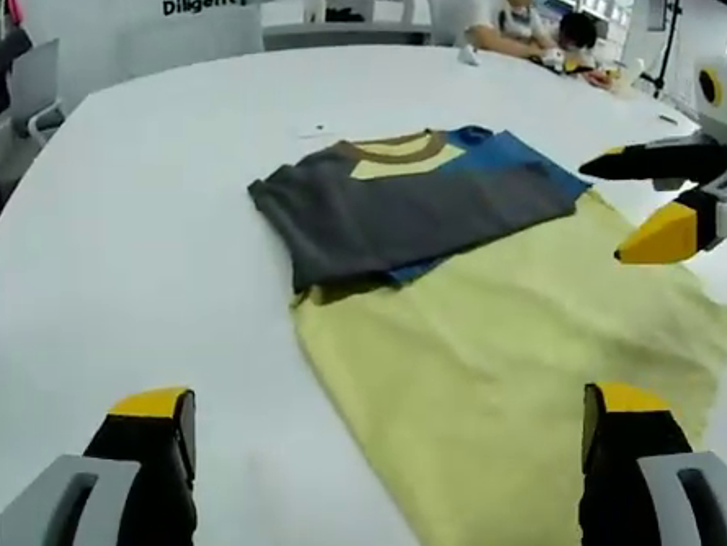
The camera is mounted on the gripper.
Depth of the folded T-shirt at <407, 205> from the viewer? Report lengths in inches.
Depth: 11.6 inches.
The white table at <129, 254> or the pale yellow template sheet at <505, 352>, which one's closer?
The pale yellow template sheet is in front.
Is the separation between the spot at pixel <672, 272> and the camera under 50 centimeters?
yes
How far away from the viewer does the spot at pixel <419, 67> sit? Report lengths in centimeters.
Roughly 70.6 centimeters from the viewpoint.
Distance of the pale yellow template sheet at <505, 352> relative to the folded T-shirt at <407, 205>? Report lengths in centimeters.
15.3 centimeters
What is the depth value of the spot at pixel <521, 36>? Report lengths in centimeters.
The camera is 114.8 centimeters from the spot at pixel <521, 36>.
